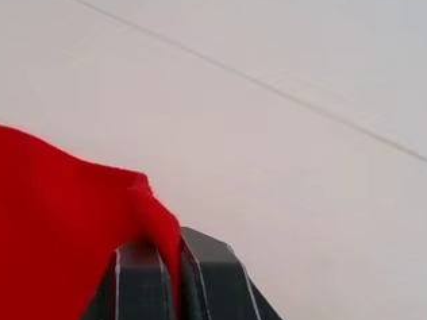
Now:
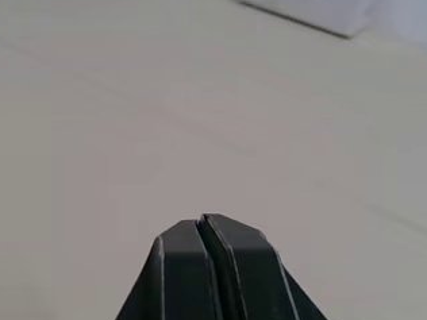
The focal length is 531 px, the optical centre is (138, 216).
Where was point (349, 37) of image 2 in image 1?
out of view
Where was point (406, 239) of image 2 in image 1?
[413, 204]
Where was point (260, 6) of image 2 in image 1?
out of view
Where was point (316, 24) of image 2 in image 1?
out of view
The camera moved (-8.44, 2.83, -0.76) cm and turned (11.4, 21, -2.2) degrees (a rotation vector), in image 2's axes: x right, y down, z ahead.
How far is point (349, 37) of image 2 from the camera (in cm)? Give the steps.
Match in image 1: out of view, so can't triangulate
Estimated depth ≈ 50.7 cm
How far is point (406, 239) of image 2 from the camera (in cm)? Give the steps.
Match in image 1: (413, 204)
Lens distortion: small
With the camera's turn undone = (413, 204) rotated by (-11.4, -21, 2.2) degrees = (198, 313)
Shift in x = 198 - 406 = -208 px
Pixels from centre = 198 - 138 = 60 px
Depth = (focal length × move right - pixels from centre × move ahead) / shift = (531 × (-8.44) - 60 × (-0.76)) / (-208) = (-4481.64 - (-45.6)) / (-208) = -4436.04 / (-208) = 21.3 cm
